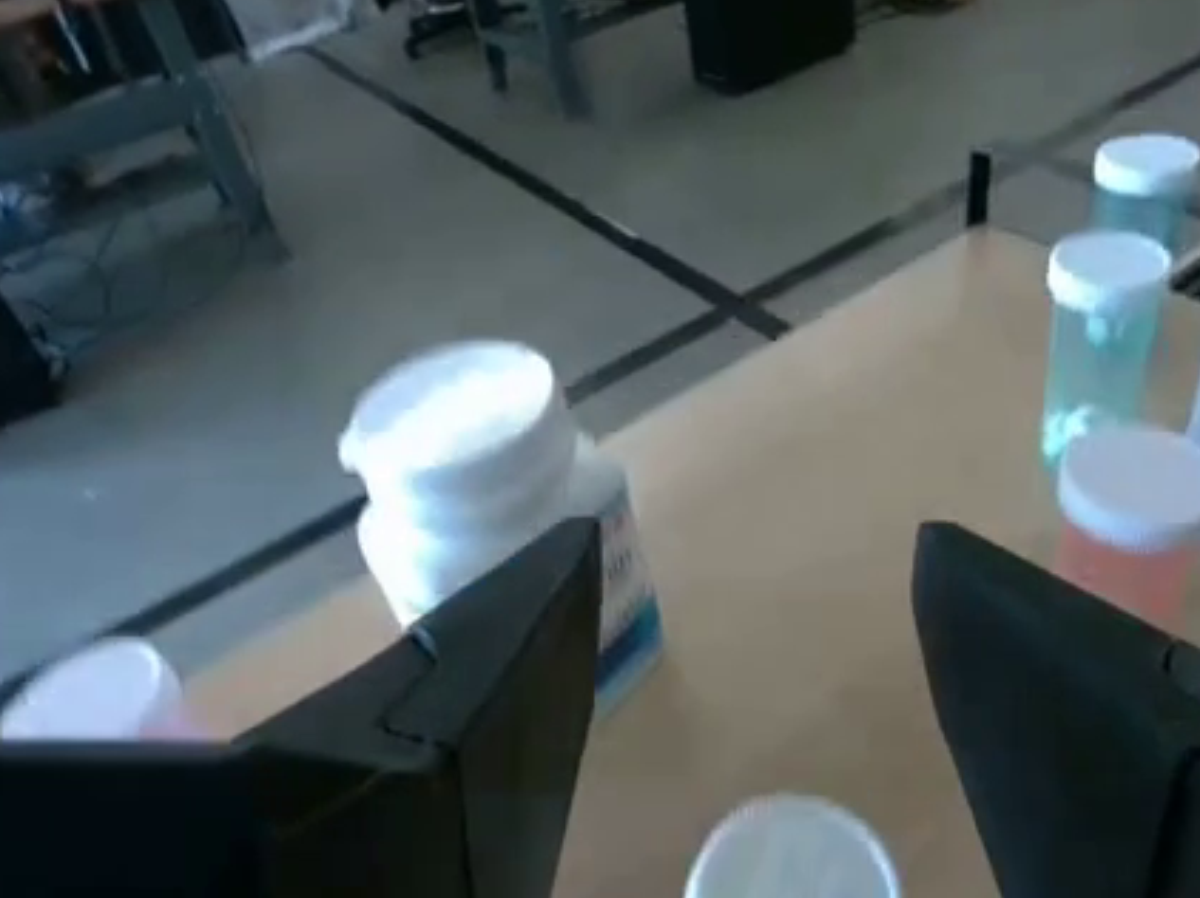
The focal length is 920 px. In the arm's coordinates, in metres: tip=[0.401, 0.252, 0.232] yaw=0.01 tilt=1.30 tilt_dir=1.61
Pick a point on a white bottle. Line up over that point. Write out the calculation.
White bottle: pixel (479, 467)
Where the gripper would land: below the picture
Gap right in the picture: about -0.049 m
Gap up in the picture: about 0.043 m
Picture right, in the arm's axes = (cos(yaw), sin(yaw)) = (cos(0.01), sin(0.01)) = (1.000, 0.010)
Picture up, in the arm's axes = (-sin(yaw), cos(yaw)) = (-0.010, 1.000)
Move = gap right * picture right + gap up * picture up = -0.049 * (1.000, 0.010) + 0.043 * (-0.010, 1.000) = (-0.049, 0.043) m
New position = tip + move = (0.401, 0.252) + (-0.049, 0.043) = (0.352, 0.295) m
Length of the move = sqrt((-0.049)^2 + 0.043^2) = 0.065 m
Lined up already (within 0.02 m)? 0.065 >= 0.02, so no
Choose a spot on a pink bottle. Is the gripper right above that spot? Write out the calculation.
Pink bottle: pixel (1136, 473)
Where the gripper would land: below the picture
Gap right in the picture: about 0.063 m
Gap up in the picture: about 0.045 m
Picture right, in the arm's axes = (cos(yaw), sin(yaw)) = (cos(0.01), sin(0.01)) = (1.000, 0.010)
Picture up, in the arm's axes = (-sin(yaw), cos(yaw)) = (-0.010, 1.000)
Move = gap right * picture right + gap up * picture up = 0.063 * (1.000, 0.010) + 0.045 * (-0.010, 1.000) = (0.063, 0.046) m
New position = tip + move = (0.401, 0.252) + (0.063, 0.046) = (0.464, 0.298) m
Length of the move = sqrt(0.063^2 + 0.046^2) = 0.078 m
Lined up (within 0.02 m)? 0.078 >= 0.02, so no
